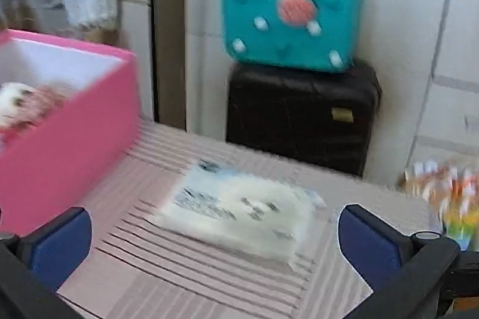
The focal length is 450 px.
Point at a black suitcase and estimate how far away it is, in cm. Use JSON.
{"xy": [313, 117], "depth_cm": 98.8}
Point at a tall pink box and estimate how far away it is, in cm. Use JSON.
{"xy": [57, 161], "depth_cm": 38.3}
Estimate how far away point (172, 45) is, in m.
1.512
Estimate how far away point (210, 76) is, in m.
1.311
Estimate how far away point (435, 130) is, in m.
1.118
